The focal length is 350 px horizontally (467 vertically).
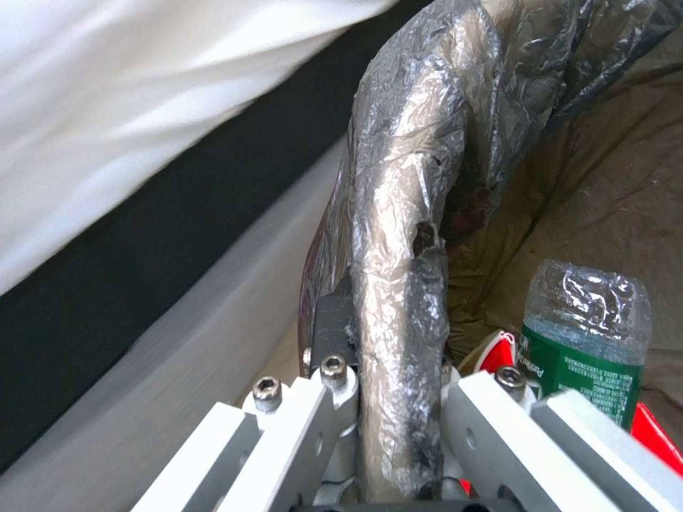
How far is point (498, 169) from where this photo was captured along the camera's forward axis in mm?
137

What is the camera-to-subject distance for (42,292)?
1.062 ft

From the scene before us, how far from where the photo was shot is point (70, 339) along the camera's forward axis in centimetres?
36.2

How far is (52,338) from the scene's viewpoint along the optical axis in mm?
348
